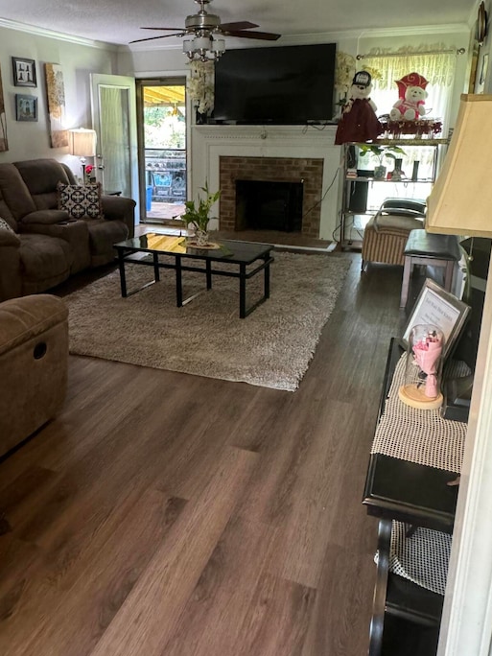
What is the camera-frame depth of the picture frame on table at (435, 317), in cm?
161.3
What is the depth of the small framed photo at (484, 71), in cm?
372.5
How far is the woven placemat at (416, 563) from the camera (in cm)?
136.6
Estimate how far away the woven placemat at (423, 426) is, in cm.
133.2
